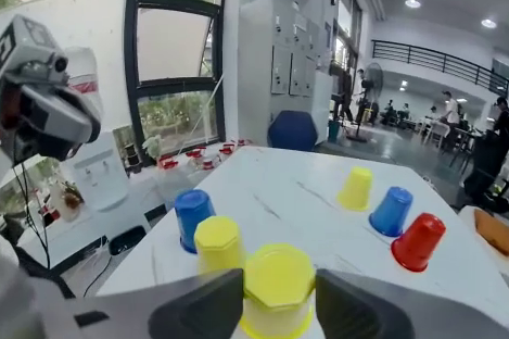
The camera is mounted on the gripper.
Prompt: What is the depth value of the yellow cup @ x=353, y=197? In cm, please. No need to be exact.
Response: Around 33 centimeters.

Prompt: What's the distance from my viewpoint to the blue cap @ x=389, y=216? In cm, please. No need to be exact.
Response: Around 26 centimeters.

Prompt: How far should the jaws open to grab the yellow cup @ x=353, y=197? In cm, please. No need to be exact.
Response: Around 5 centimeters.

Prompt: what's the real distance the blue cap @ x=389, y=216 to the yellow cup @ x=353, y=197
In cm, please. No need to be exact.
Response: Around 8 centimeters.

